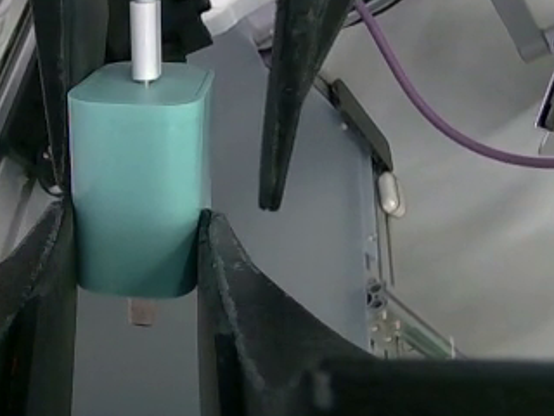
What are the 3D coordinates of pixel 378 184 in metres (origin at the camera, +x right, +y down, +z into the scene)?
(0.140, -0.035, 0.992)

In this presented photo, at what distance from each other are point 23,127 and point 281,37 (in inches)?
14.96

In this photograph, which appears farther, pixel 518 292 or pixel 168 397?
pixel 518 292

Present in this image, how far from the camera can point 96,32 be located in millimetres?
160

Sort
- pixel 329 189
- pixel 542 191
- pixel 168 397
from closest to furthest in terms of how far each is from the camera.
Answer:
pixel 168 397, pixel 329 189, pixel 542 191

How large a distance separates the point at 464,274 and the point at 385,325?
1.550 ft

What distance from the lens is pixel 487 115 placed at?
3.475ft

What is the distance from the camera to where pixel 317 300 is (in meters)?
0.748

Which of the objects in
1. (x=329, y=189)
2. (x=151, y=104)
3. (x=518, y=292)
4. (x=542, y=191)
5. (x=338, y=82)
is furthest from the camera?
(x=518, y=292)

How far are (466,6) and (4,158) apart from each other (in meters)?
0.733

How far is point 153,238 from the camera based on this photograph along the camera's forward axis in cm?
12.0

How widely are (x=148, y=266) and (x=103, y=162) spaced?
0.031 meters

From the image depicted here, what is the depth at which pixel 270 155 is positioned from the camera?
146 millimetres

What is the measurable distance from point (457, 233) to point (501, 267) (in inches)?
3.97

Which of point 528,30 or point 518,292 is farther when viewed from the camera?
point 518,292

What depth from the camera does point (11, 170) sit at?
46.0 cm

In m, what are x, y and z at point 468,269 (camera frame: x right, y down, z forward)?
(0.328, 0.104, 1.261)

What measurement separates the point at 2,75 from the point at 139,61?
38.9 centimetres

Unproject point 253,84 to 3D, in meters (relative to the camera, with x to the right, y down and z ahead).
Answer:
(-0.028, -0.146, 0.795)

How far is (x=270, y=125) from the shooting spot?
143 millimetres

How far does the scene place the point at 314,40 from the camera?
5.32 inches

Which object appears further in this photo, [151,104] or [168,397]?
[151,104]

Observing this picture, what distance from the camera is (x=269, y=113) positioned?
14.2cm
